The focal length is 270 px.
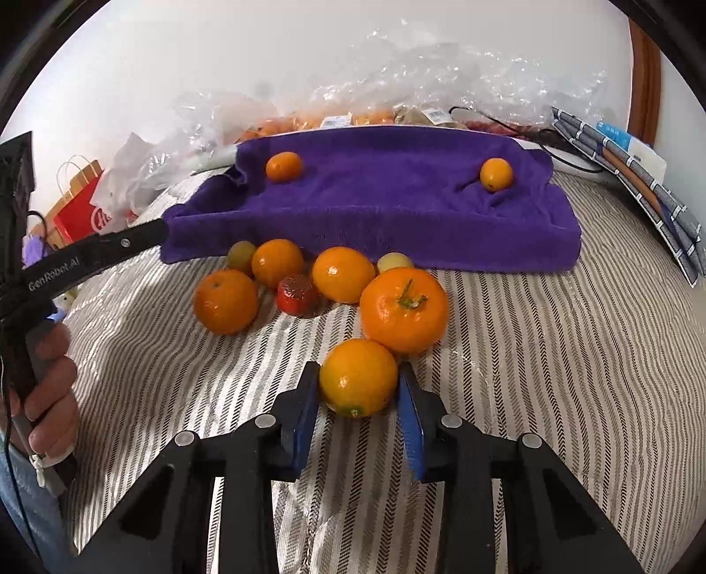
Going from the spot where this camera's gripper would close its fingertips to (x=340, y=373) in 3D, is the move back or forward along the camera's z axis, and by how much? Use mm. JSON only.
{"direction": "back", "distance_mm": 26}

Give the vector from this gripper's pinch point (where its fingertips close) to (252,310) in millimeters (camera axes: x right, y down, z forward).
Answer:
(-63, -31, 23)

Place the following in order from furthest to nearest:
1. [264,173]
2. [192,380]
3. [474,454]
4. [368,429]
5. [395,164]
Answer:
[264,173], [395,164], [192,380], [368,429], [474,454]

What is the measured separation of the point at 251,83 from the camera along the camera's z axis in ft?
1.254

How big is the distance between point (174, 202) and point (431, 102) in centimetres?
42.3

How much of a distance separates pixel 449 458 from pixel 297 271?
0.134m

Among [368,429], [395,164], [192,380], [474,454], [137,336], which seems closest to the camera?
[474,454]

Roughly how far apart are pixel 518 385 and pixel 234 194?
0.297 meters

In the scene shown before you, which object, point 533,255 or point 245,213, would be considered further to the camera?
point 245,213

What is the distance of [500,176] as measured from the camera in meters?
0.206

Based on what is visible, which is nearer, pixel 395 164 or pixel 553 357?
pixel 553 357

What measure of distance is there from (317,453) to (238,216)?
0.540 feet

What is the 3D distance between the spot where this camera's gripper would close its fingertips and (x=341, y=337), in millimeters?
26

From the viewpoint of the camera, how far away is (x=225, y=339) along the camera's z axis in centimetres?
15.5

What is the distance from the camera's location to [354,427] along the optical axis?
0.372 feet

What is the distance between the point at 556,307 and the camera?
14.0cm

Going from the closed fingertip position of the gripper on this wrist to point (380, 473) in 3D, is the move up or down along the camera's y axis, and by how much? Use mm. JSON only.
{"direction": "down", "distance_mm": 37}

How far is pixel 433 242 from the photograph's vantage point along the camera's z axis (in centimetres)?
15.9

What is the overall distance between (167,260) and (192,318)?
98mm

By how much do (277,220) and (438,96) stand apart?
35.1 centimetres

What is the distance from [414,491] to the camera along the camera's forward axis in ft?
0.300

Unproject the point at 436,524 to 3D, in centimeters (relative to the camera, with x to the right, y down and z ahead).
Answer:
(3.2, 9.2, 8.0)

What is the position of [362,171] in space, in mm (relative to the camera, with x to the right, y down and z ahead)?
(5, -136, 267)

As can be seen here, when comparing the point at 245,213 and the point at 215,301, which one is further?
the point at 245,213

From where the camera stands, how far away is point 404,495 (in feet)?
0.298

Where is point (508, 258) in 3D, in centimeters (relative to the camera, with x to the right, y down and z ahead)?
(9.5, -2.7, 15.3)

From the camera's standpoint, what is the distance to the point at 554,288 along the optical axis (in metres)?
0.152
